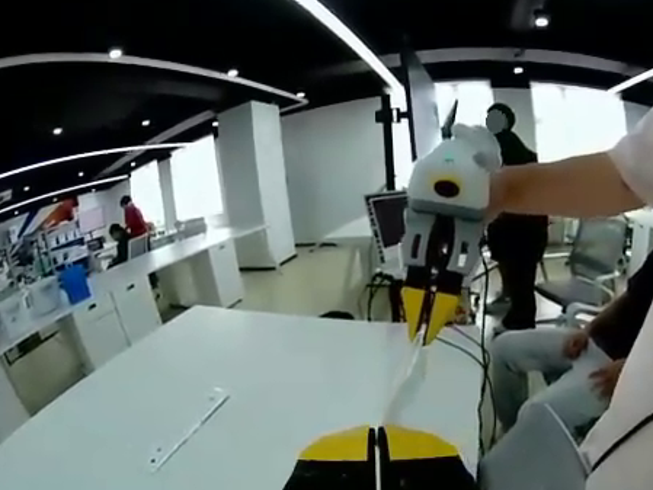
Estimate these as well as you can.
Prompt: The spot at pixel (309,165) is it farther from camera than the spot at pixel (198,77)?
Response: Yes.

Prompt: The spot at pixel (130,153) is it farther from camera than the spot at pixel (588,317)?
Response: Yes.

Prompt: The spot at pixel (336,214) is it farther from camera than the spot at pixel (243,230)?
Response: Yes.

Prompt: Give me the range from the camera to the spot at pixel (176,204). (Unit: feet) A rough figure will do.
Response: Somewhere near 20 ft.

